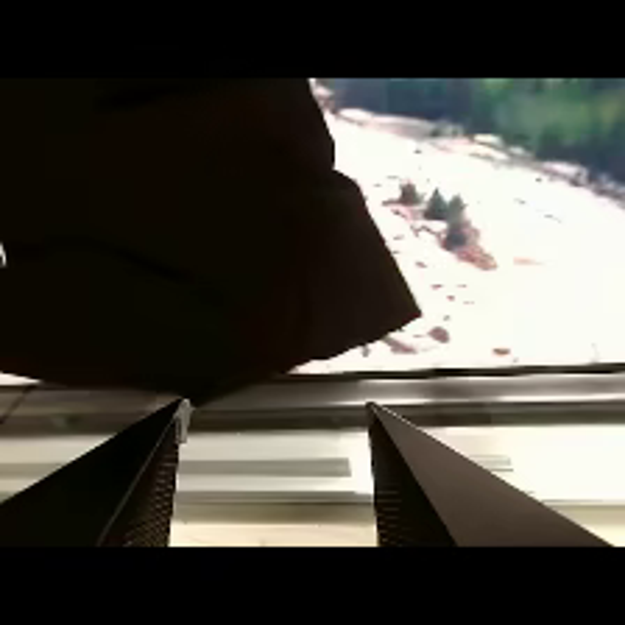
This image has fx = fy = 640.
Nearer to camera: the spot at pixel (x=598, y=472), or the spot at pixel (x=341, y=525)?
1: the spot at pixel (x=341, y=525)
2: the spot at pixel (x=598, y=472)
2

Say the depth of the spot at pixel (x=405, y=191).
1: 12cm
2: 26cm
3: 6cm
2

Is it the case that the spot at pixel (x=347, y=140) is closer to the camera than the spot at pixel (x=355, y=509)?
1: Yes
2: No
1

